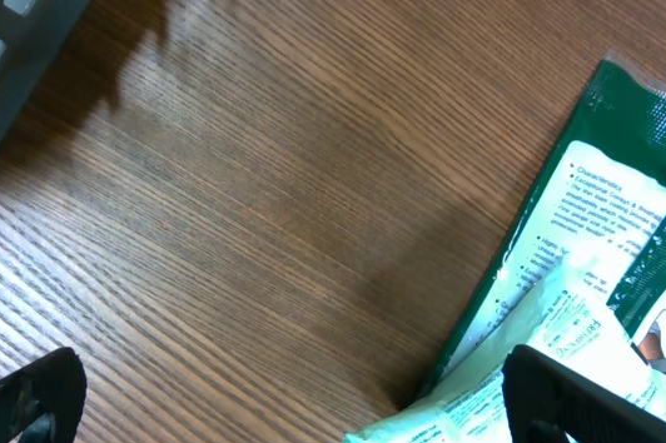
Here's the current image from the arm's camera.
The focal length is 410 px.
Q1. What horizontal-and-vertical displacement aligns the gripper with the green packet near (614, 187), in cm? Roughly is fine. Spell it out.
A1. right by fourteen centimetres, then up by one centimetre

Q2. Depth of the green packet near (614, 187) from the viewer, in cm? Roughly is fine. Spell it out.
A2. eighteen centimetres

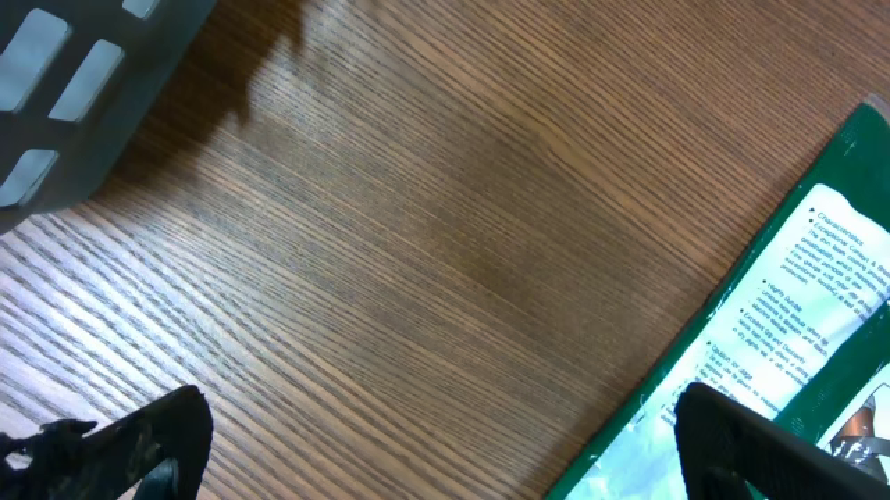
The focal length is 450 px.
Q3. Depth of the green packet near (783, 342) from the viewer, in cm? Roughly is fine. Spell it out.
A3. eighteen centimetres

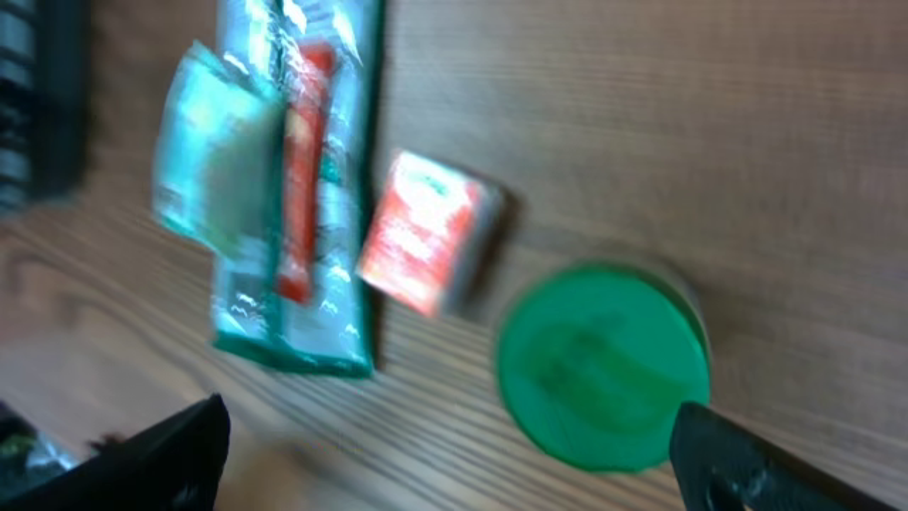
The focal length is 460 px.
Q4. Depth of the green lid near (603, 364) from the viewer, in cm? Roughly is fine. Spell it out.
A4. fourteen centimetres

